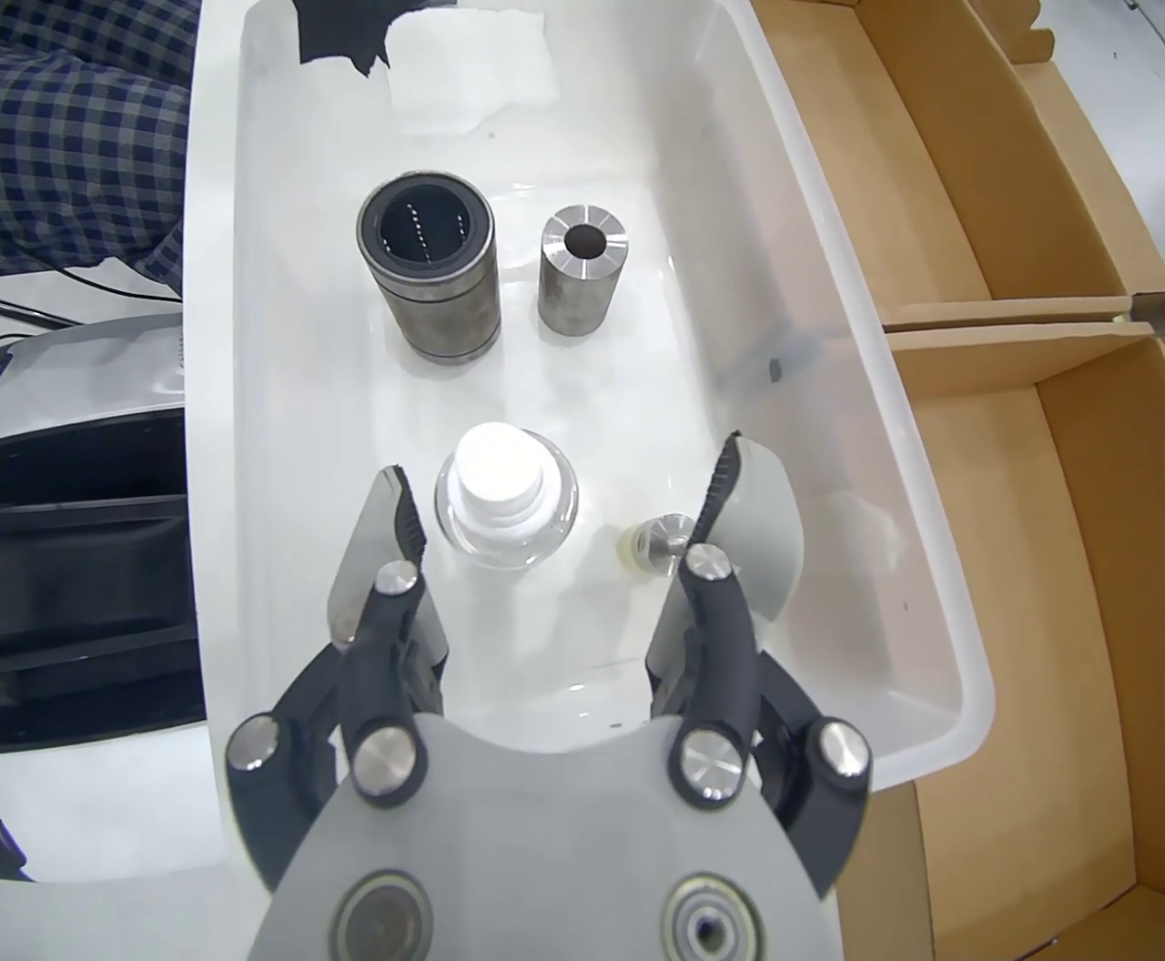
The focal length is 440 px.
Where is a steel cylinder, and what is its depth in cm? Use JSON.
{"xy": [426, 235], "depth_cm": 18.7}
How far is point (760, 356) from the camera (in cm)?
18.6
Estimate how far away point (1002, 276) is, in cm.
24.7
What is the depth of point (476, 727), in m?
0.185
